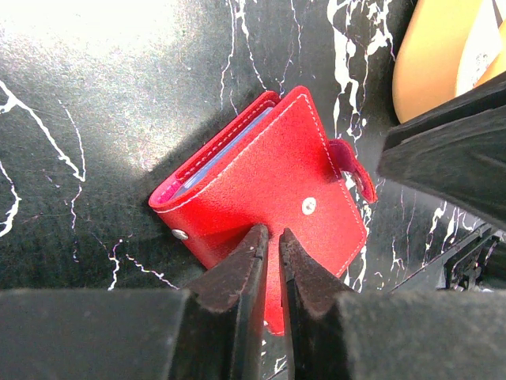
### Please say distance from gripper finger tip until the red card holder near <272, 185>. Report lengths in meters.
Roughly 0.02 m.

